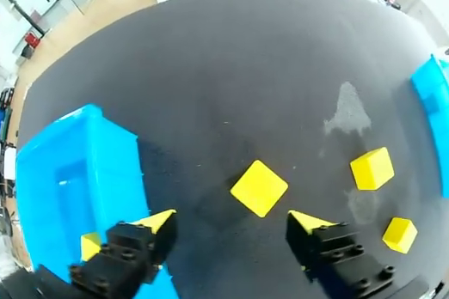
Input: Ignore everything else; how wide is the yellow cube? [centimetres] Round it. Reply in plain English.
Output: roughly 3 centimetres
